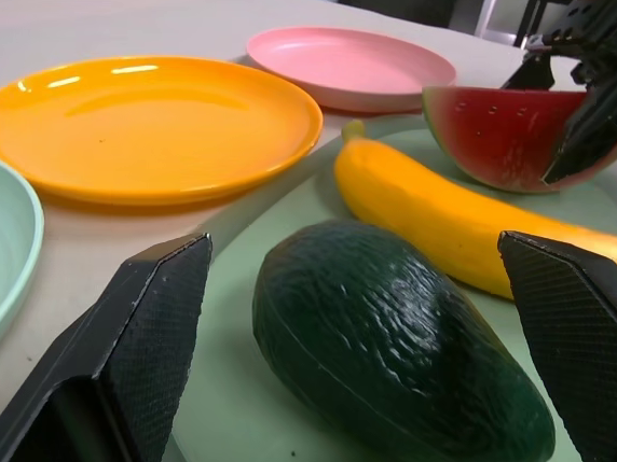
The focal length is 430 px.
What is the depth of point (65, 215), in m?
0.196
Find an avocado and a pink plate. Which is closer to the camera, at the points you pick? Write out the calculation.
Avocado: at (367, 332), depth: about 9.9 cm
Pink plate: at (384, 67), depth: about 43.8 cm
Compare the depths: 9.9 < 43.8
Answer: avocado
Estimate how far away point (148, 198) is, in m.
0.197
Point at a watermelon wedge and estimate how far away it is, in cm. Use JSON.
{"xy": [502, 135], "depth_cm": 22.9}
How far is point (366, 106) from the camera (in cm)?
32.1
